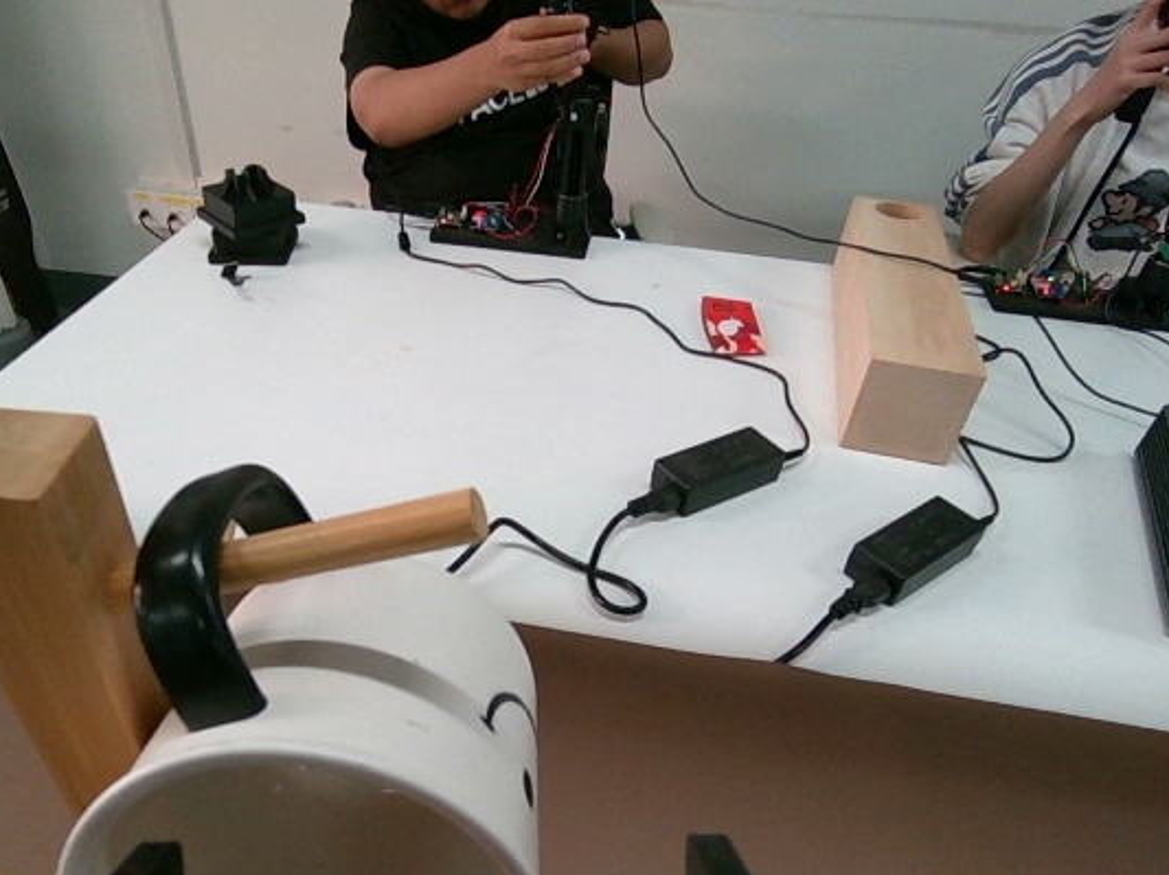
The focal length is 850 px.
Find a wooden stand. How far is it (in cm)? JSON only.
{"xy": [904, 330], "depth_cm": 74.4}
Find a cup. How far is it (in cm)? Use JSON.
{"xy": [352, 821], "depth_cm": 20.6}
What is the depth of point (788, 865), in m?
0.453
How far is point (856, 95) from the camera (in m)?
1.742
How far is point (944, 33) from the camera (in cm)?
165.6
